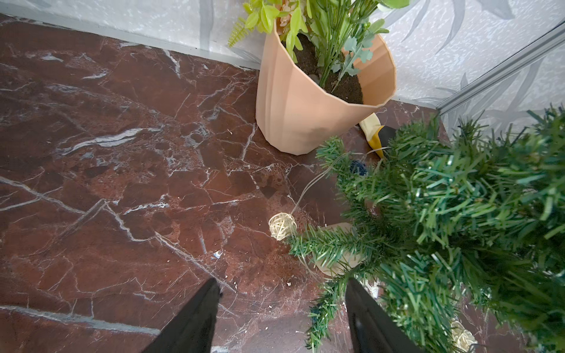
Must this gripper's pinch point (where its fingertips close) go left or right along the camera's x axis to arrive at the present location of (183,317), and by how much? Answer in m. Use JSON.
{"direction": "left", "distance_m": 0.034}

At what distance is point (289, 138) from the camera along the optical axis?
338mm

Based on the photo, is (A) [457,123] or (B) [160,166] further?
(A) [457,123]

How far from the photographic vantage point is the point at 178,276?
10.75 inches

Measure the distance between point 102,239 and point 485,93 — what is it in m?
1.013

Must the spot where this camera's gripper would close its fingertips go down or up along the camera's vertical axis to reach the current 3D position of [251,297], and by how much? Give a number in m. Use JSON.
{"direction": "down", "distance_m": 0.120}

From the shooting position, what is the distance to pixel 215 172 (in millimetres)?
338

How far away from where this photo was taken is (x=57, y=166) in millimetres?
264

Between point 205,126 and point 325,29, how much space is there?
0.240 metres

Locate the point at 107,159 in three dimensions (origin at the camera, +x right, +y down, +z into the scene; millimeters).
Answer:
(-252, -22, 286)

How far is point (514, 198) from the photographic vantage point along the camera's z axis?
11.7 centimetres

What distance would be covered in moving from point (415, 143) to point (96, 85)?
1.458ft

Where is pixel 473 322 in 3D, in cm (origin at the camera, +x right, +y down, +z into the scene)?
(42.7, 30.5, 43.8)

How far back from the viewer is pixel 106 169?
0.928 feet

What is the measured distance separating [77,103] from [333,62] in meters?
0.379

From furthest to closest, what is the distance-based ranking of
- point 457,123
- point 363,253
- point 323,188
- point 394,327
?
point 457,123, point 323,188, point 363,253, point 394,327

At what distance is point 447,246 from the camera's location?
13.6 cm

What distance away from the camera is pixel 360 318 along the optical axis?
0.263 feet

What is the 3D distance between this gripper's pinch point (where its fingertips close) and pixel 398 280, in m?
0.100

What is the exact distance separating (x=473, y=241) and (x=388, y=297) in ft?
0.232

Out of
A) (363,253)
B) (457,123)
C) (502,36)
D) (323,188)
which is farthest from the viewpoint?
(457,123)

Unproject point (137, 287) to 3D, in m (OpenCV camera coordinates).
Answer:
(-0.185, 0.135, 0.254)

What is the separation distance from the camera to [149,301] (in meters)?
0.253

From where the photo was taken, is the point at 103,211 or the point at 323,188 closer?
the point at 103,211

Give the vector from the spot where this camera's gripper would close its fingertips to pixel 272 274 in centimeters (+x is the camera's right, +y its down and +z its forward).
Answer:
(-1.5, 9.8, 22.3)

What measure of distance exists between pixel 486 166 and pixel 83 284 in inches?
16.09

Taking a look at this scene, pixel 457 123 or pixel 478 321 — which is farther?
pixel 457 123
